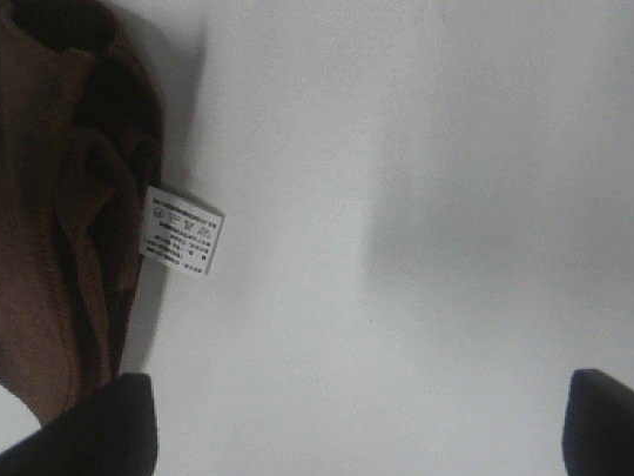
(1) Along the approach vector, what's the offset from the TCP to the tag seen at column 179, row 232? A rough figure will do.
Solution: 4 in in the pointing direction.
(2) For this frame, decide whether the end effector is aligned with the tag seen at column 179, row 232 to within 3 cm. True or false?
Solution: False.
